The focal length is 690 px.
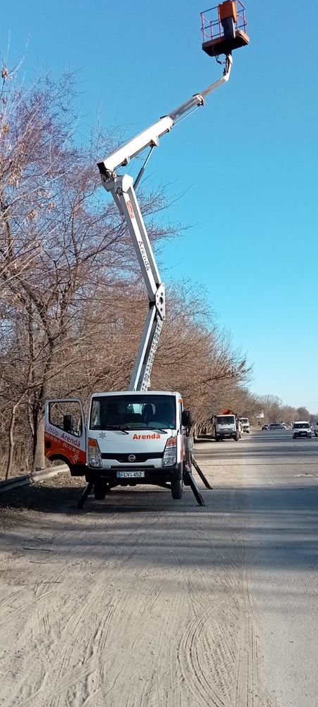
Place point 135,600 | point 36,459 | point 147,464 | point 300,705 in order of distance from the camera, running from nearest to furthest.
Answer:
point 300,705 < point 135,600 < point 147,464 < point 36,459

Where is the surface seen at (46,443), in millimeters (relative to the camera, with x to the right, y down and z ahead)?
(-2733, 2195, 16732)

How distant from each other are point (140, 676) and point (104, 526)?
646 cm

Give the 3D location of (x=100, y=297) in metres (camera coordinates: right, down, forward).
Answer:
(-1.54, -1.48, 18.21)

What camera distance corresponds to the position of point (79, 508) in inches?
514

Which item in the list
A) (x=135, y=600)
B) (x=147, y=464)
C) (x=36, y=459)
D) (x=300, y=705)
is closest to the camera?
(x=300, y=705)

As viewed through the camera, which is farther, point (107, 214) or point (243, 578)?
point (107, 214)

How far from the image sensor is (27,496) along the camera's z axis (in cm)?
1419

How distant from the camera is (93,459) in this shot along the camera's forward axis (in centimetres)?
1266

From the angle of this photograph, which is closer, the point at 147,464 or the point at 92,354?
the point at 147,464

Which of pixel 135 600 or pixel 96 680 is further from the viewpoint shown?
pixel 135 600

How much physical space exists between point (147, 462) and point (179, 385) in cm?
2032

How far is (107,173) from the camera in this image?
14.7 meters

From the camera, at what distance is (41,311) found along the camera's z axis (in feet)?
55.3

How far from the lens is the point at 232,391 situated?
6507 cm

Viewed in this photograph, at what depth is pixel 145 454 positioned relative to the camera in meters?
12.4

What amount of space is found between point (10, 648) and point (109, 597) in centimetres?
150

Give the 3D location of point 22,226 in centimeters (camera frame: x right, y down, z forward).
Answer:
(-232, -217, 1175)

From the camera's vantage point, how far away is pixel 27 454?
27275 mm

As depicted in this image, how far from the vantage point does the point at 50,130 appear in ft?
42.4

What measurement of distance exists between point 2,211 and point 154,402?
535cm

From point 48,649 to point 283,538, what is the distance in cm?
489

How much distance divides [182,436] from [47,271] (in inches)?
197
